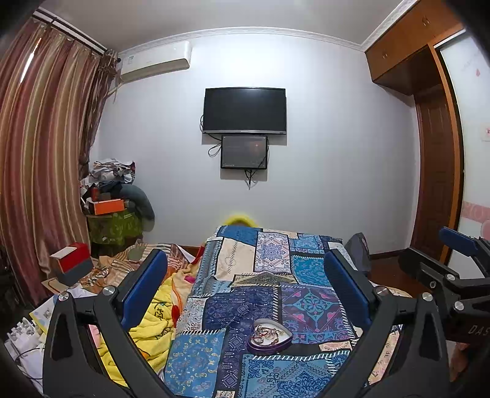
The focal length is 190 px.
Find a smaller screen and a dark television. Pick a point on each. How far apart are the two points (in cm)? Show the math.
Smaller screen: at (244, 152), depth ≈ 157.0 cm
Dark television: at (245, 110), depth ≈ 152.5 cm
Offset in the image plane ≈ 37.2 cm
Depth offset = 157.0 - 152.5 = 4.5 cm
Straight-line distance = sqrt(offset in the image plane^2 + depth offset^2) = sqrt(37.2^2 + 4.5^2) = 37.5 cm
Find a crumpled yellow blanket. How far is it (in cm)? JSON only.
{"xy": [153, 324], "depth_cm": 41.5}
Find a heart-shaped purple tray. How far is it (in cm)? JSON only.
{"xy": [269, 337], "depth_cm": 33.1}
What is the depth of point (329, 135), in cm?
158.9
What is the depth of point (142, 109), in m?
1.609
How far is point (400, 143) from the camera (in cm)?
155.5
